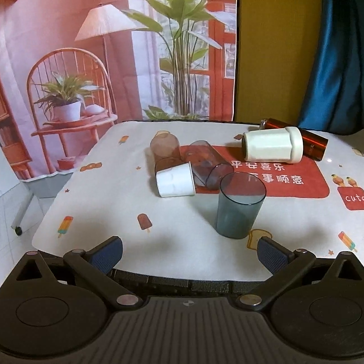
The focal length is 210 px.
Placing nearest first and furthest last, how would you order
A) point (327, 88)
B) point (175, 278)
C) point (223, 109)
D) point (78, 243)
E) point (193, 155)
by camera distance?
point (175, 278) → point (78, 243) → point (193, 155) → point (327, 88) → point (223, 109)

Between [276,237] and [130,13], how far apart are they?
0.815 meters

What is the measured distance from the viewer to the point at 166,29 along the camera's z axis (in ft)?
2.000

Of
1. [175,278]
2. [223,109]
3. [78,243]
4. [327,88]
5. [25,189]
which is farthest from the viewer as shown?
[25,189]

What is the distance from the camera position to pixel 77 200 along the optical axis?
0.411 m

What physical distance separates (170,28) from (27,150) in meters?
0.906

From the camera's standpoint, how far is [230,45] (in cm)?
65.7

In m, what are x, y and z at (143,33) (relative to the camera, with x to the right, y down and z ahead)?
(-0.143, -0.543, 0.611)

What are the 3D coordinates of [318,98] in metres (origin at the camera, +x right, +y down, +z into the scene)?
(0.436, -0.274, 0.526)

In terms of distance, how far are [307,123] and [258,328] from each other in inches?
29.33

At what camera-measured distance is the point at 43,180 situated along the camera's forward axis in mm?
1020

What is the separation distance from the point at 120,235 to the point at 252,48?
735 millimetres

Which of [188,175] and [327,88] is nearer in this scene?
[188,175]

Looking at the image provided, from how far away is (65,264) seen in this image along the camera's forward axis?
3.17 inches

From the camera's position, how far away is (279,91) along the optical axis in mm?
638

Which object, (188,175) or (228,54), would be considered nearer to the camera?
(188,175)

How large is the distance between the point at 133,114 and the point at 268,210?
2.268ft

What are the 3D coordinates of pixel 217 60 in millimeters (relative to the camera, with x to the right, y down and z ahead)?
(131, -470, 699)

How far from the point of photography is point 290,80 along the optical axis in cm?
58.1

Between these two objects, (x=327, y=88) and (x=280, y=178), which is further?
(x=327, y=88)

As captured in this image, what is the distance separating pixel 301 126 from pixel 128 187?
601mm

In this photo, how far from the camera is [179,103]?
816 mm

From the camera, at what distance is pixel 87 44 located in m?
0.607
